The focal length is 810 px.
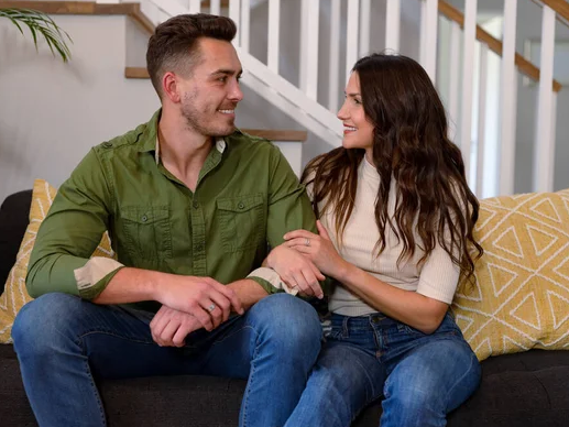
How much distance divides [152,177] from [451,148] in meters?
0.68

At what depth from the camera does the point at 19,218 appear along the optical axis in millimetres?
2121

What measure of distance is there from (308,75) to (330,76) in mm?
384

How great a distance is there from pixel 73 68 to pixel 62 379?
1370 millimetres

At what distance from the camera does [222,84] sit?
181cm

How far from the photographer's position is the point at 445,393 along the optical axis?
153cm

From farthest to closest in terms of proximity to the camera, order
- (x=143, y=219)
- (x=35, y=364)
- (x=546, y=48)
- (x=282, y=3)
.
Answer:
(x=282, y=3), (x=546, y=48), (x=143, y=219), (x=35, y=364)

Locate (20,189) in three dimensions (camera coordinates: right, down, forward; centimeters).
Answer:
(-86, -8, 266)

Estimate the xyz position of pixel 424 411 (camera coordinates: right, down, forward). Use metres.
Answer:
(0.25, 0.36, 1.47)

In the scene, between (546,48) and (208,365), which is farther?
(546,48)

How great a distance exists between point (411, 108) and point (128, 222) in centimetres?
67

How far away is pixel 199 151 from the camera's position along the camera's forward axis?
1833 mm

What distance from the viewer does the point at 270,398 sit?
1.48 metres

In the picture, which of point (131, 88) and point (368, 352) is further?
point (131, 88)

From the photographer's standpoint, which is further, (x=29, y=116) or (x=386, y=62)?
(x=29, y=116)

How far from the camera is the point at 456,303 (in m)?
2.00

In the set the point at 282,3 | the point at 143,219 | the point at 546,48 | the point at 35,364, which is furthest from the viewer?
the point at 282,3

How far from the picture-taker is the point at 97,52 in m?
2.58

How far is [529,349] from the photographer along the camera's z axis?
1.98 meters

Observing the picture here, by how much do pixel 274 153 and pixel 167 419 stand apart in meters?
0.65

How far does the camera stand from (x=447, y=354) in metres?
1.62

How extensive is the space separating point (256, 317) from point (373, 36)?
6.95 ft

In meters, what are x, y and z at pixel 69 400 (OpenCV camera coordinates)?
(-0.39, 0.34, 1.48)
